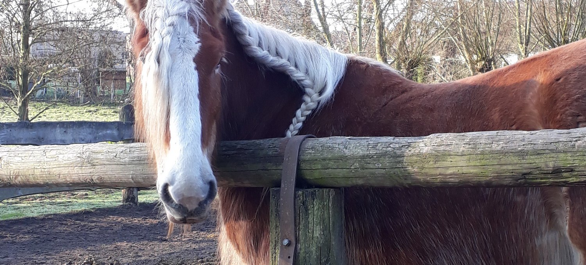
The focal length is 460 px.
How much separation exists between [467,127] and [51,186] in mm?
2163

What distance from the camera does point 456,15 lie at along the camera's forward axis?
933 cm

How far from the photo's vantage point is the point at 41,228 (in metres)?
6.11

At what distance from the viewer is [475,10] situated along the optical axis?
867cm

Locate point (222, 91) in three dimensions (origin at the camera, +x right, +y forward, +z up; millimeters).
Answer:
(-334, 2203, 195)

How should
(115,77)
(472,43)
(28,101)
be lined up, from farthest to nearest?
1. (115,77)
2. (28,101)
3. (472,43)

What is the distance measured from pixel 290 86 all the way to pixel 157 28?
831mm

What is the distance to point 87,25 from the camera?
10.2 meters

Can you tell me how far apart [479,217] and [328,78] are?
101cm

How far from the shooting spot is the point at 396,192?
2.22 m

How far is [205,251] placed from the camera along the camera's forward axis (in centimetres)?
538

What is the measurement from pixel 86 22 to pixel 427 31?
746cm

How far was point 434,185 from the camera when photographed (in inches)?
67.7

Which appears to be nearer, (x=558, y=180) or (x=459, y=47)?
(x=558, y=180)

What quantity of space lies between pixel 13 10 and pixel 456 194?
10.1m

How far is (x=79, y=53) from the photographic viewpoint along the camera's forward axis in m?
10.3

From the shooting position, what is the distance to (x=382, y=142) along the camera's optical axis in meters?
1.81

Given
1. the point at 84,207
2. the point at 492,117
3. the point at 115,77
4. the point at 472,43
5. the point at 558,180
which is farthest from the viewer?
the point at 115,77

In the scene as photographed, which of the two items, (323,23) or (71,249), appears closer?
(71,249)

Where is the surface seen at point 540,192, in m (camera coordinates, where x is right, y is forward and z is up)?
(1.09, 2.04, -0.26)

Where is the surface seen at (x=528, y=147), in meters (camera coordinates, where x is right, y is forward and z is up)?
(0.80, 1.58, -0.05)

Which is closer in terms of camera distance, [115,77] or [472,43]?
[472,43]

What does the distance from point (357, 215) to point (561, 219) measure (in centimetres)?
88
